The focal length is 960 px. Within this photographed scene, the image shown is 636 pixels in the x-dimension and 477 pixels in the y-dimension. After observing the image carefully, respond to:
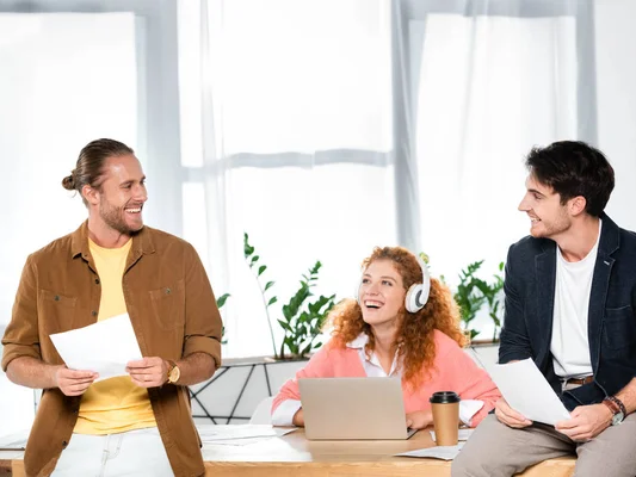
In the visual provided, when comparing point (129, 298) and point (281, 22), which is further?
point (281, 22)

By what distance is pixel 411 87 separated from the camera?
4.82m

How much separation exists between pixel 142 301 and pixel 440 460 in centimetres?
88

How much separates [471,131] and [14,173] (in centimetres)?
228

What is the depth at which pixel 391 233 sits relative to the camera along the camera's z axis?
15.8ft

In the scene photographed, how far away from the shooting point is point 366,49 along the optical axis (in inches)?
188

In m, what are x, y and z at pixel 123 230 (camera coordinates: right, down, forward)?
(-0.53, -0.02, 2.60)

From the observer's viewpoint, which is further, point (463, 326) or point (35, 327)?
point (463, 326)

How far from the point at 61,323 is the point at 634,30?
11.3ft

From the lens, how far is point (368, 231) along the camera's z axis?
4.78 metres

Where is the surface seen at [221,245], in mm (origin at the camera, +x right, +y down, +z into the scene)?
(-476, 32, 4725)

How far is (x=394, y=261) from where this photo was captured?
3331 mm

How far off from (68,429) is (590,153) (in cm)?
159

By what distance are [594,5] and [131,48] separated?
7.65ft

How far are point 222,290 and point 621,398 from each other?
8.41 feet

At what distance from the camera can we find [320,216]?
15.6 ft

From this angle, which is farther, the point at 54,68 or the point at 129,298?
the point at 54,68

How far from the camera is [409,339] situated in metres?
3.20

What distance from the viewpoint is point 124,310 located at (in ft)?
8.36

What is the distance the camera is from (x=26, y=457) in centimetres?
244

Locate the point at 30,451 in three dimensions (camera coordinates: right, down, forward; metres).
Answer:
(-0.73, 0.54, 2.44)
